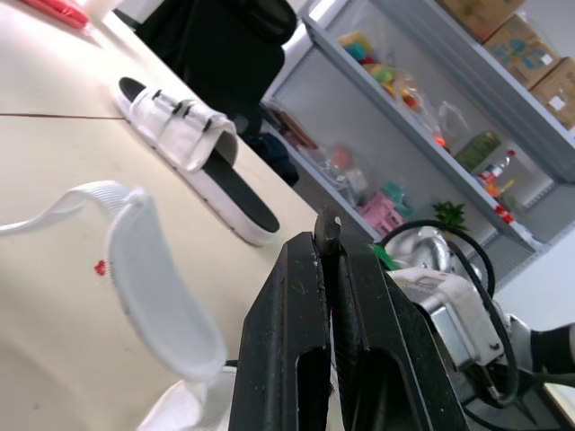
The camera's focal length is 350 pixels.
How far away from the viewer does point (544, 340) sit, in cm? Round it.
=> 33 cm
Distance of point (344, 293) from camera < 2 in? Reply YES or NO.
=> NO
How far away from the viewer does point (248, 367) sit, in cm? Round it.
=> 6 cm
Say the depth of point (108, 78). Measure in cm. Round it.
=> 45 cm
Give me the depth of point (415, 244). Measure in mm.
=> 274 mm
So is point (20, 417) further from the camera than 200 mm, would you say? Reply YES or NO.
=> NO
